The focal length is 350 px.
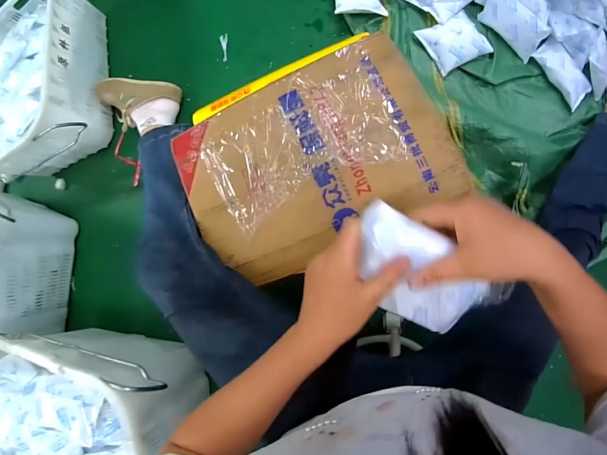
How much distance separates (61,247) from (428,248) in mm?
926

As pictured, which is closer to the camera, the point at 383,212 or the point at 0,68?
the point at 383,212

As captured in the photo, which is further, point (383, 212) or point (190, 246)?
point (190, 246)

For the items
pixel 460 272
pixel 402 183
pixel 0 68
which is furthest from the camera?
pixel 0 68

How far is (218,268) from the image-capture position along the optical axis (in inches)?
20.01

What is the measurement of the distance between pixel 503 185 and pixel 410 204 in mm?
325

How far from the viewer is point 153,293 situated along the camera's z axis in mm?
511

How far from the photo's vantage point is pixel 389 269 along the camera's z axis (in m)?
0.311

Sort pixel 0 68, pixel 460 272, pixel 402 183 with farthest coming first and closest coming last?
pixel 0 68 → pixel 402 183 → pixel 460 272

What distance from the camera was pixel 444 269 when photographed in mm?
294

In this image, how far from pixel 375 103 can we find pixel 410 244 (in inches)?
10.93

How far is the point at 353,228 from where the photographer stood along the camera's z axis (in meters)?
0.333

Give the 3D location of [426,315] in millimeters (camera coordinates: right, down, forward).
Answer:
(135, 92, 348)

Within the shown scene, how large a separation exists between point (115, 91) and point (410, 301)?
0.797 metres

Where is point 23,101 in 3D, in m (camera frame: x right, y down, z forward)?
(-0.714, -0.334, 0.644)

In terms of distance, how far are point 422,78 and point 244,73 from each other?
1.369 feet

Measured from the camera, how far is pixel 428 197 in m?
0.495

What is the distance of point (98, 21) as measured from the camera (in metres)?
0.810

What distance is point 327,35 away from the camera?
72.4cm

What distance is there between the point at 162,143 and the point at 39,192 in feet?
2.104

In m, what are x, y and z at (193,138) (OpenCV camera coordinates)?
(-0.187, -0.155, 0.569)

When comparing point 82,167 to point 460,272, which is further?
point 82,167

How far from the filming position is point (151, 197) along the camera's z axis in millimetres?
615
